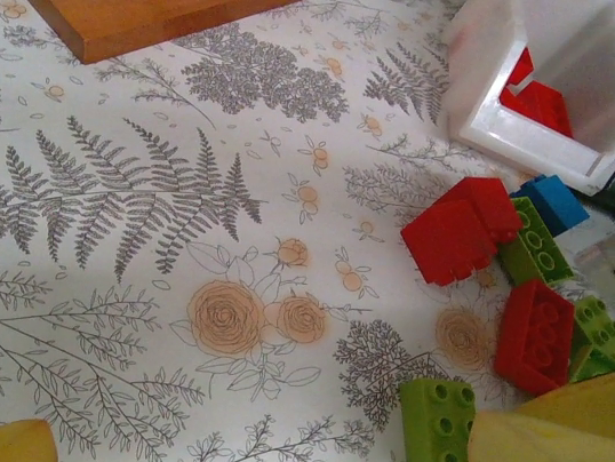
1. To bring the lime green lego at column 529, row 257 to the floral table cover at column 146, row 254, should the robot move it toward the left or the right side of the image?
left
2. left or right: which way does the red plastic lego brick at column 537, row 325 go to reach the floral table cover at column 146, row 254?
left
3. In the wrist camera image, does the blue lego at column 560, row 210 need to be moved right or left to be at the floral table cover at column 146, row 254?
left
